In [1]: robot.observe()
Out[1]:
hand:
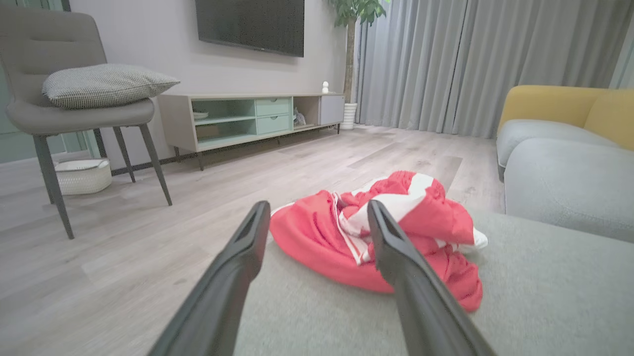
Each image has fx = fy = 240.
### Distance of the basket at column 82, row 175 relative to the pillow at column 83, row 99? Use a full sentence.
The distance separating the pillow at column 83, row 99 and the basket at column 82, row 175 is roughly 0.64 metres.

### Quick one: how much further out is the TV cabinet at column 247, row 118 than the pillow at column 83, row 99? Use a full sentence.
Along the optical axis, the TV cabinet at column 247, row 118 is offset behind the pillow at column 83, row 99 by 1.09 metres.

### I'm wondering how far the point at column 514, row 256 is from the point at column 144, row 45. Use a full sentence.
The point at column 144, row 45 and the point at column 514, row 256 sit about 2.10 metres from each other.

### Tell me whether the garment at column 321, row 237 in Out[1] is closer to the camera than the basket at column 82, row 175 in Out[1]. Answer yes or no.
yes

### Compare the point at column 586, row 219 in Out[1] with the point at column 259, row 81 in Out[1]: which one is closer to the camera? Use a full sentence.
Comparing the point at column 586, row 219 in Out[1] with the point at column 259, row 81 in Out[1], the nearer to the camera is the point at column 586, row 219 in Out[1].

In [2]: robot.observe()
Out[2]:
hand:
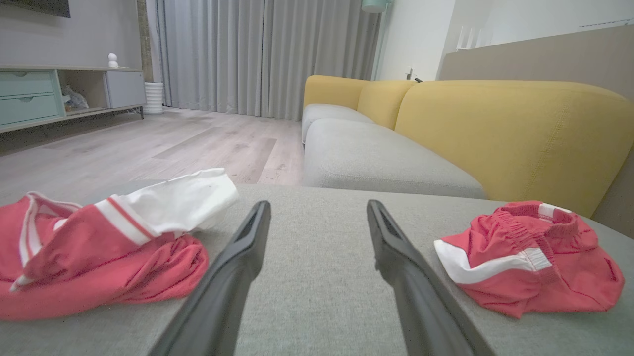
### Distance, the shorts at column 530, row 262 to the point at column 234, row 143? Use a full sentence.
The 3D distance between the shorts at column 530, row 262 and the point at column 234, row 143 comes to 2.13 metres.

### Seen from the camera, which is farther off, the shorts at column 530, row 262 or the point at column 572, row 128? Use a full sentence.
Out of the shorts at column 530, row 262 and the point at column 572, row 128, the one further from the camera is the point at column 572, row 128.

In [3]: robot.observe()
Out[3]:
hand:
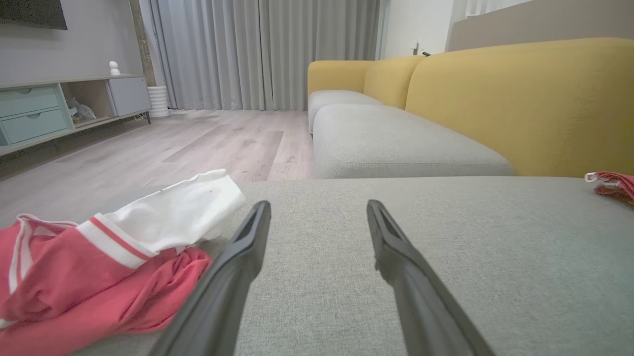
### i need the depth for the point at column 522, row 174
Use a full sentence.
The depth of the point at column 522, row 174 is 0.71 metres.

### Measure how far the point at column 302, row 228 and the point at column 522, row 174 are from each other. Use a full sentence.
The Euclidean distance from the point at column 302, row 228 to the point at column 522, row 174 measures 0.76 metres.

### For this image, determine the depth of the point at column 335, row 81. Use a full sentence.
Relative to the camera, the point at column 335, row 81 sits at a depth of 2.78 metres.

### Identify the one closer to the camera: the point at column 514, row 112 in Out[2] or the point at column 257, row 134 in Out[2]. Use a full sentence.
Weighing the point at column 514, row 112 in Out[2] against the point at column 257, row 134 in Out[2] for camera distance, the nearer is the point at column 514, row 112 in Out[2].

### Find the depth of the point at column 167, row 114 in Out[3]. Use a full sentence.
The distance between the camera and the point at column 167, row 114 in Out[3] comes out to 2.91 metres.

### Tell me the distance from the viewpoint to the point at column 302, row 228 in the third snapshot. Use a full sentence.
The point at column 302, row 228 in the third snapshot appears at a camera distance of 0.30 metres.

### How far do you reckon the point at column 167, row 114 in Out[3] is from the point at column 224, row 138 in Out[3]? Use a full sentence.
The point at column 167, row 114 in Out[3] and the point at column 224, row 138 in Out[3] are 1.38 metres apart.

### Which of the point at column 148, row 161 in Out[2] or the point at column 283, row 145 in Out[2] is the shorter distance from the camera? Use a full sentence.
Weighing the point at column 148, row 161 in Out[2] against the point at column 283, row 145 in Out[2] for camera distance, the nearer is the point at column 148, row 161 in Out[2].

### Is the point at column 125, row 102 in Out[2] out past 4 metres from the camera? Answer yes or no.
no

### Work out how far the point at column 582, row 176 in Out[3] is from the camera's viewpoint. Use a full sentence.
The camera sees the point at column 582, row 176 in Out[3] at a depth of 0.61 metres.

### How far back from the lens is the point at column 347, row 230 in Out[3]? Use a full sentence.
The distance from the camera to the point at column 347, row 230 in Out[3] is 0.30 metres.

